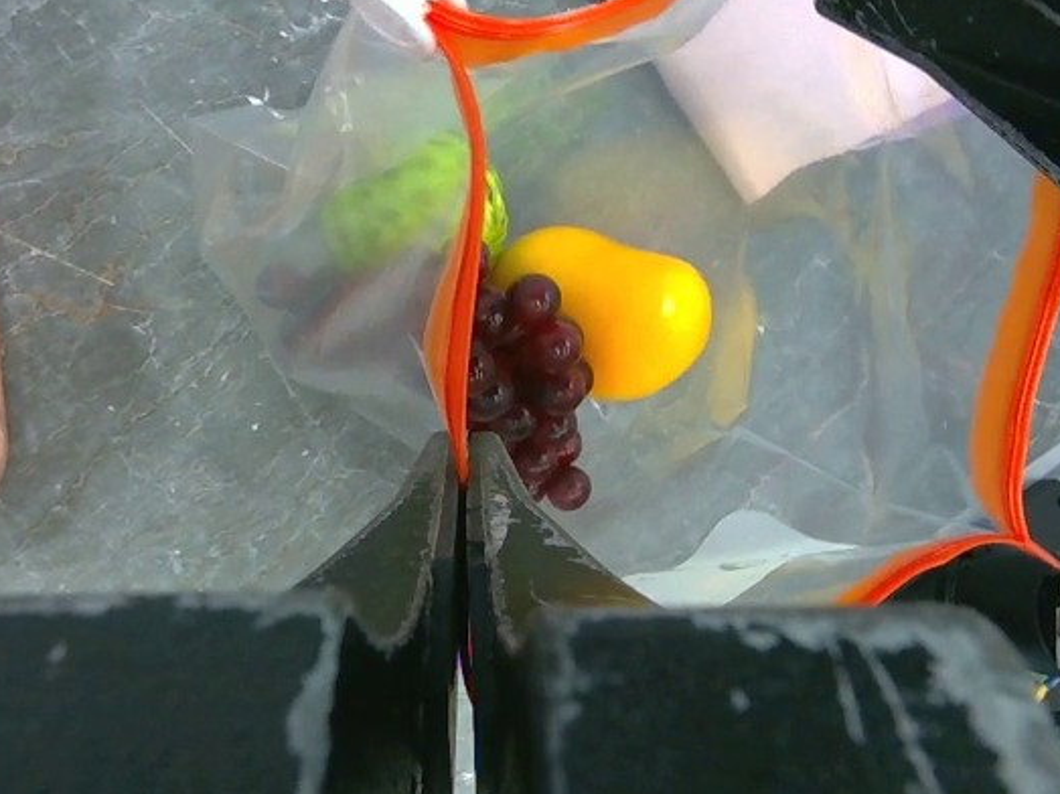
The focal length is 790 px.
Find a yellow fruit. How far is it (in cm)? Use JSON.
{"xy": [641, 302], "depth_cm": 26.9}
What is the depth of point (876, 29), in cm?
15.7
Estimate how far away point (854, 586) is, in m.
0.43
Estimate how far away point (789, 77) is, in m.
0.46
